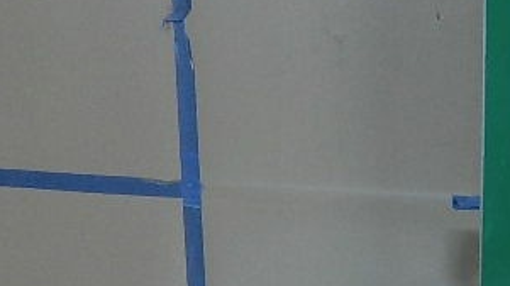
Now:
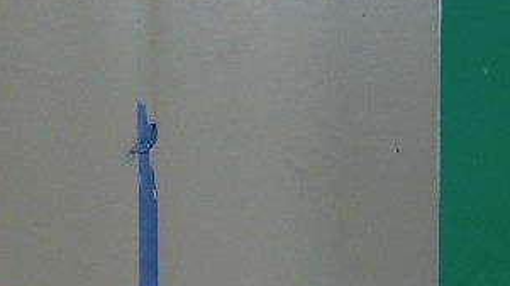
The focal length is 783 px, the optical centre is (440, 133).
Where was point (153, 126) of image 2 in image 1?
out of view
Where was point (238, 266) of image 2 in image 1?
[277, 136]
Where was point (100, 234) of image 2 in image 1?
[138, 104]
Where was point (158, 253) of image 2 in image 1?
[197, 123]
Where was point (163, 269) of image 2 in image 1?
[203, 140]
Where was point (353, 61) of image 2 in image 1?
out of view
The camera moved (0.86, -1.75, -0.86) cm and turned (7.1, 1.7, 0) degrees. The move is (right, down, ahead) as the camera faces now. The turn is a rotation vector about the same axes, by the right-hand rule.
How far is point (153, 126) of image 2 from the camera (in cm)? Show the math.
Same point in image 1: out of view, so can't triangulate
Depth ~ 39.7 cm
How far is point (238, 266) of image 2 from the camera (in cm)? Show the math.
Same point in image 1: (277, 136)
Lens distortion: small
With the camera's turn undone = (277, 136) rotated by (-7.1, -1.7, 0) degrees = (251, 234)
Shift in y = 234 - 266 = -32 px
Pixels from centre = 234 - 133 = 101 px
Depth = (focal length * move down - pixels from centre * move ahead) / shift = (783 * (-1.75) - 101 * (-0.86)) / (-32) = (-1370.25 - (-86.86)) / (-32) = -1283.39 / (-32) = 40.1 cm
